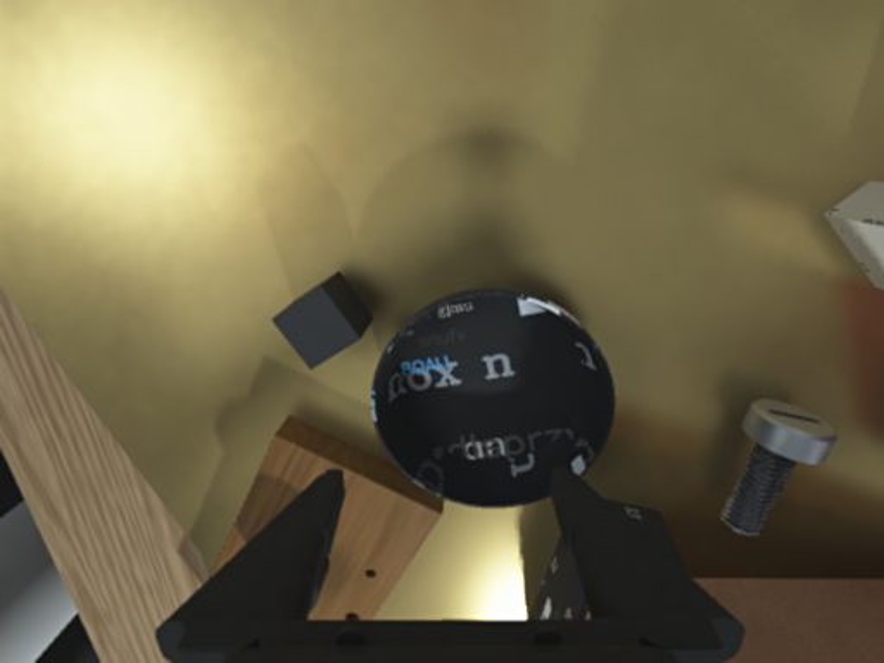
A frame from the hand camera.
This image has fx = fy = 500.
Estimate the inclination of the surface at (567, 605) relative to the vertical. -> Approx. 0°.
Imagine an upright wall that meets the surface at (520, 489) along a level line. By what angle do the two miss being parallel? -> Approx. 8°.
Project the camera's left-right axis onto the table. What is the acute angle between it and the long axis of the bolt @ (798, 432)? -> Approx. 79°.
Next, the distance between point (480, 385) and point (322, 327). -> Approx. 2.9 inches.
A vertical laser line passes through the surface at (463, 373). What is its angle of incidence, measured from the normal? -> Approx. 0°.
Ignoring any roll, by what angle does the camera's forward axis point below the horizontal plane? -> Approx. 69°.
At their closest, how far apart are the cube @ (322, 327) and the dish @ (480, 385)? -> Approx. 0.4 inches.
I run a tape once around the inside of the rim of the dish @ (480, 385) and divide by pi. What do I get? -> Approx. 3.6 inches.
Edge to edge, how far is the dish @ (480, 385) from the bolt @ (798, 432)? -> Approx. 2.3 inches.
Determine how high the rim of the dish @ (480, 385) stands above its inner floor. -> Approx. 0.9 inches.
